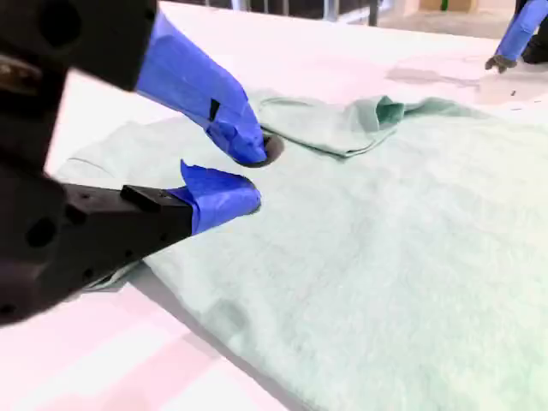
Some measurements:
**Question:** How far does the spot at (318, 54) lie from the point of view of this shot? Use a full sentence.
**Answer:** Looking through the camera, the spot at (318, 54) is about 0.454 m away.

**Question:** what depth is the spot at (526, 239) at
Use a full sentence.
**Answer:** The image puts the spot at (526, 239) at a depth of 0.166 m.

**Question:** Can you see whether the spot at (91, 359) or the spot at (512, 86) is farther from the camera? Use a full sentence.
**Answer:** From the camera's viewpoint, the farther of the spot at (91, 359) and the spot at (512, 86) is the spot at (512, 86).

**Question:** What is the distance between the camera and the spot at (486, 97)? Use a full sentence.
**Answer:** The distance from the camera to the spot at (486, 97) is 0.318 m.

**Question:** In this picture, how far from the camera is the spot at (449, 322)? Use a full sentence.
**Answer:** Relative to the camera, the spot at (449, 322) sits at a depth of 0.131 m.

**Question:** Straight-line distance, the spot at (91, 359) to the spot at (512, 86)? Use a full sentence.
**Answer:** The straight-line distance between the spot at (91, 359) and the spot at (512, 86) is 0.379 m.

